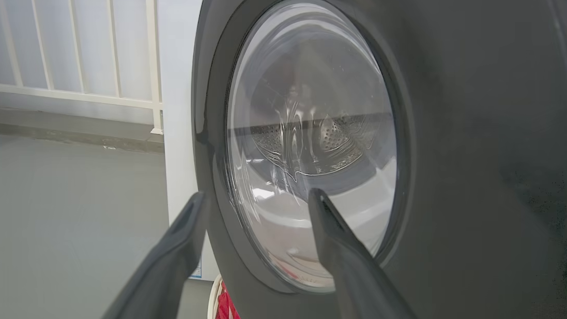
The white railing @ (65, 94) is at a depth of 1121 millimeters.
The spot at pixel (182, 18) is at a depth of 363 millimeters.
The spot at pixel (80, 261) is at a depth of 601 millimeters.
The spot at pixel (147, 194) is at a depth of 885 millimeters.
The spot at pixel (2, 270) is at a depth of 532 millimeters.
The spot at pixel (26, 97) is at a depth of 1165 millimeters.
